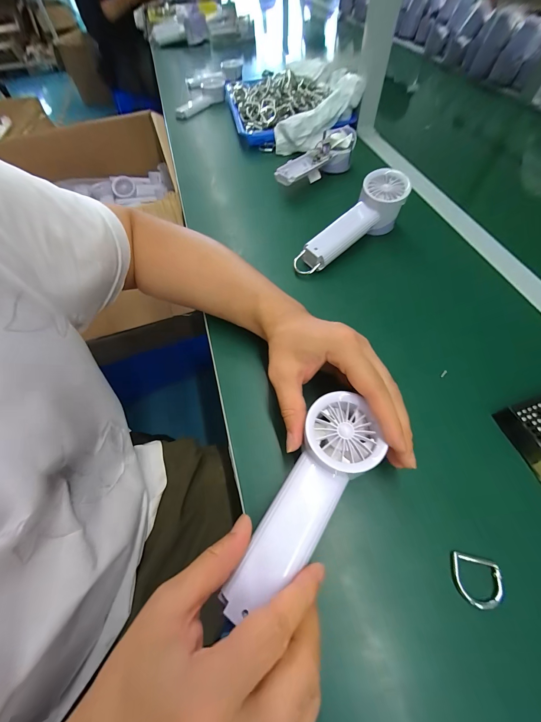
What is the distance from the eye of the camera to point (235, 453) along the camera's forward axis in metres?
0.267

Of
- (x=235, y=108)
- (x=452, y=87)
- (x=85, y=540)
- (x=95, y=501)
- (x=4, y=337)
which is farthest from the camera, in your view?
(x=452, y=87)

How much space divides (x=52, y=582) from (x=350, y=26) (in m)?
1.858

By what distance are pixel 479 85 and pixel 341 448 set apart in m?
1.070

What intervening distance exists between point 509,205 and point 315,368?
43.02 inches

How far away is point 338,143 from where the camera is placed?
1.597ft

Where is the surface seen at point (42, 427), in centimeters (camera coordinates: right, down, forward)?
(-19.0, 5.5, 22.9)

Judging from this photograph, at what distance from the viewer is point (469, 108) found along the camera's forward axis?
0.769m

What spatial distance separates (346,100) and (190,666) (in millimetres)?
792

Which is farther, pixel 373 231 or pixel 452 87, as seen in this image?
pixel 452 87

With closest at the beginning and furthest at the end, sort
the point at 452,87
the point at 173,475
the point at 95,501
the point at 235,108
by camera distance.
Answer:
the point at 95,501 < the point at 173,475 < the point at 235,108 < the point at 452,87

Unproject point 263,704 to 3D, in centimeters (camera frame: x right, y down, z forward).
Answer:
(-0.3, 16.3, 13.0)

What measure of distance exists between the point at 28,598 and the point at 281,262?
79.0cm

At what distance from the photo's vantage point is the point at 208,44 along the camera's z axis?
109.3 centimetres

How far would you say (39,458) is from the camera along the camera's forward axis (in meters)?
0.221

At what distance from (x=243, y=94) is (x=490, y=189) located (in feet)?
2.561

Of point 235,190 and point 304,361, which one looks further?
point 235,190

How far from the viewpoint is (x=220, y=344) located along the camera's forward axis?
32.7cm

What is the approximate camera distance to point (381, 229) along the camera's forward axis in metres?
0.413

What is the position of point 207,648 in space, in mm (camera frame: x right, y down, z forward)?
(-31, 142, 136)

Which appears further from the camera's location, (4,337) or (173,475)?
(173,475)

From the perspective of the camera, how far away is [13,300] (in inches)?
8.14

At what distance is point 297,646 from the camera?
0.504ft
